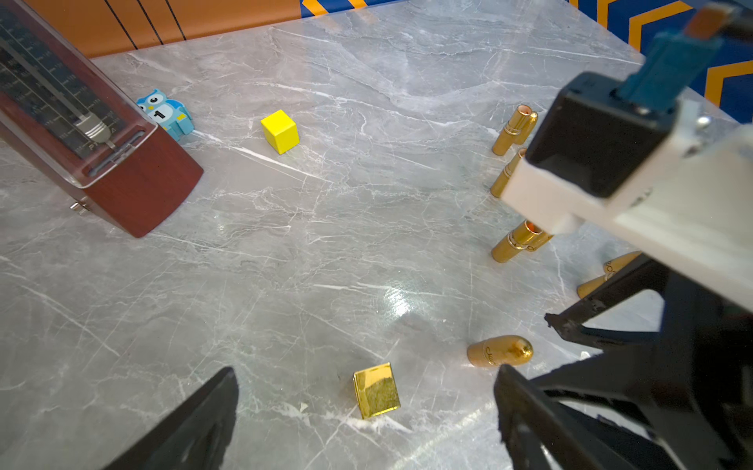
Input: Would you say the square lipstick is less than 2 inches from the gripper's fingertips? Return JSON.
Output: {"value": false}
